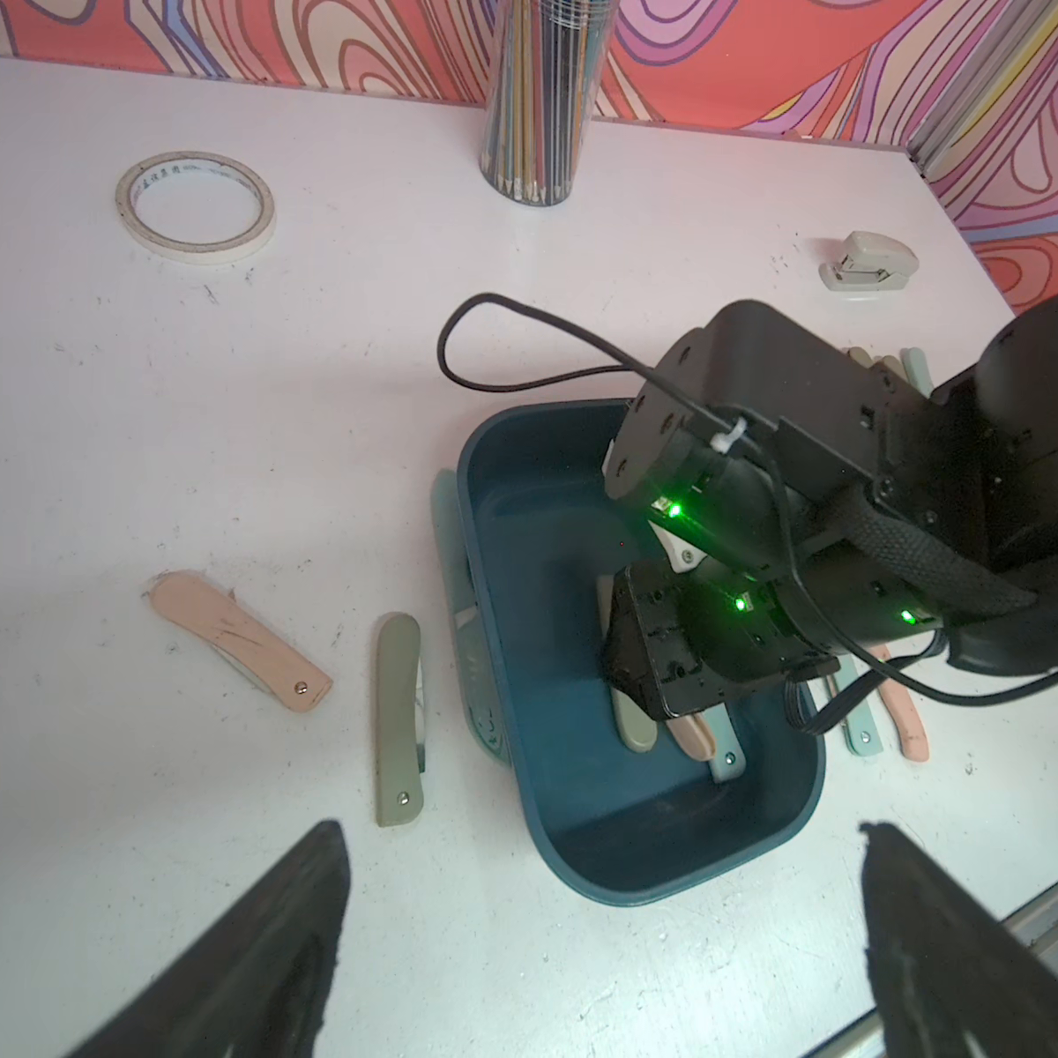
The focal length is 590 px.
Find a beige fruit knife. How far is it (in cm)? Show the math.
Location: (186, 600)
Opposite edges: (160, 578), (323, 697)
Size in pixels = √((323 − 160)² + (697 − 578)²) = 202 px
Real size ≈ 10.2 cm
Depth = focal length × real size ÷ size in pixels = 590 × 10.2 ÷ 202 = 29.8 cm
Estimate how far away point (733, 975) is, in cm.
30.5
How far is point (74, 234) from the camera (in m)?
0.373
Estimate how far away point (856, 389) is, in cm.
16.6
